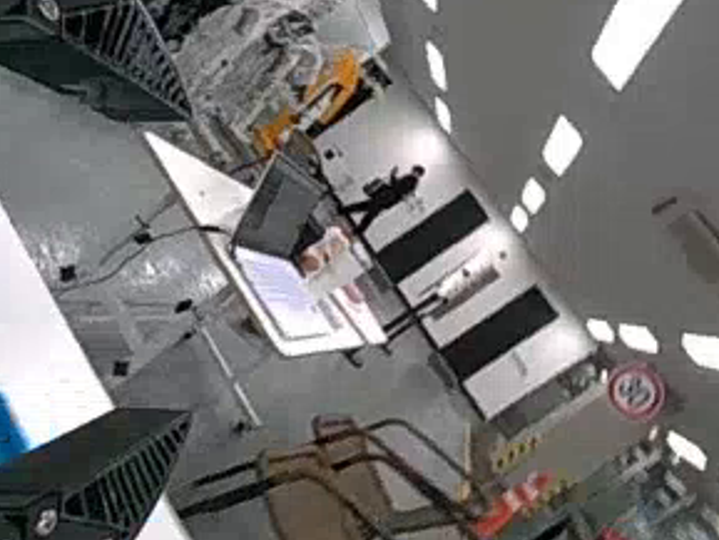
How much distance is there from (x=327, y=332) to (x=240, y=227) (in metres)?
0.427

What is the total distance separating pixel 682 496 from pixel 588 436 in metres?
3.593

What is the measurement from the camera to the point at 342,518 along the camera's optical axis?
5.088ft

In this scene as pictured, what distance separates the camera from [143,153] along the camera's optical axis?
10.709 ft

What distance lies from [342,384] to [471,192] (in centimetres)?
537.9

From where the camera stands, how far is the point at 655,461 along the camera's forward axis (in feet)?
31.200

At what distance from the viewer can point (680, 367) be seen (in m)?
6.119

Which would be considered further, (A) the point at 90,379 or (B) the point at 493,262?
(B) the point at 493,262

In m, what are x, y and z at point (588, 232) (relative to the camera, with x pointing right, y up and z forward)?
(2.613, 0.428, 6.014)

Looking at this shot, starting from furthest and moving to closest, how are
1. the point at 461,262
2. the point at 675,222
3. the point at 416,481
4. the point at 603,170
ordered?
the point at 461,262, the point at 603,170, the point at 675,222, the point at 416,481

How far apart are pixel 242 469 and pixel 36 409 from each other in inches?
56.35

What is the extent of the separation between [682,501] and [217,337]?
9940 mm

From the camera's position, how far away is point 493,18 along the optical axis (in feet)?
15.156

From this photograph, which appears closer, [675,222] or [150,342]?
[150,342]

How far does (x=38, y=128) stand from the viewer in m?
2.400

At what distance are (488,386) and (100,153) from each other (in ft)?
25.972

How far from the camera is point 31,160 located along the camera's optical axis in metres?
2.189

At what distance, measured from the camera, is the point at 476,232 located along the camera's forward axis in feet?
28.681

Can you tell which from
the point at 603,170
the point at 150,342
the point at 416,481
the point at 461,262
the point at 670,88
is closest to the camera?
the point at 150,342

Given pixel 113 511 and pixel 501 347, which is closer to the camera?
pixel 113 511

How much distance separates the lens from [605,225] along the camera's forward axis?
212.25 inches

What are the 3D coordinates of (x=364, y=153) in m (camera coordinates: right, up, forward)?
(0.091, 1.835, 8.436)

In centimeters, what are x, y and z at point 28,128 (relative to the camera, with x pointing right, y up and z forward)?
(-138.8, 59.9, 231.9)
